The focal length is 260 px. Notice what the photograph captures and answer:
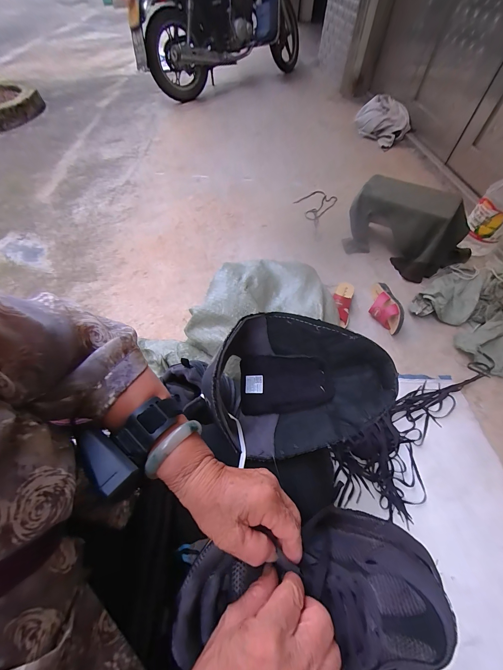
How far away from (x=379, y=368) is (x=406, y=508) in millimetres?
548

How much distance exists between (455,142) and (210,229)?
1.584 meters

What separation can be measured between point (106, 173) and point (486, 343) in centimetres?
222.0

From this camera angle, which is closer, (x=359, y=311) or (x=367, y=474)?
(x=367, y=474)

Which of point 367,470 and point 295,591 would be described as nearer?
point 295,591

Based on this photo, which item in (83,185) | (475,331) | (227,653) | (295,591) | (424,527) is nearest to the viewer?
(227,653)

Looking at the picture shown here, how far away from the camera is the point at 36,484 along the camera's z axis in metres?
0.183

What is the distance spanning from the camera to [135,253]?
1.357 m

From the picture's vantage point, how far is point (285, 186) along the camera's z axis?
1.564 meters

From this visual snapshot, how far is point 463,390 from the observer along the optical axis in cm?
82.9

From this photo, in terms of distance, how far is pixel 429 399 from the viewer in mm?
811

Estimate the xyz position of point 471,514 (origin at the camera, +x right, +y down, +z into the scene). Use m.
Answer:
(0.536, 0.438, 0.647)

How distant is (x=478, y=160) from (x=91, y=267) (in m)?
2.096

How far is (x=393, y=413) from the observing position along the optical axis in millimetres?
769

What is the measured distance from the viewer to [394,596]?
24.7cm

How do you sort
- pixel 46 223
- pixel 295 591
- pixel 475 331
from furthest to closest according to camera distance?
pixel 46 223, pixel 475 331, pixel 295 591

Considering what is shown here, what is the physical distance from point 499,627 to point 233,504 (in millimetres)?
787

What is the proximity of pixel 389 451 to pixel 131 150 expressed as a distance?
2465 mm

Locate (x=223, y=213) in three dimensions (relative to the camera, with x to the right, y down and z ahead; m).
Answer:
(-0.144, -0.640, 1.382)

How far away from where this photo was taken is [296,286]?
898 mm

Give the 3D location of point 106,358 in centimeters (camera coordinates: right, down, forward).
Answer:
(-14.3, 2.3, 25.9)

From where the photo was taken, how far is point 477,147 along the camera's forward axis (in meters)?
1.431

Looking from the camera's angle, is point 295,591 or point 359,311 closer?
point 295,591
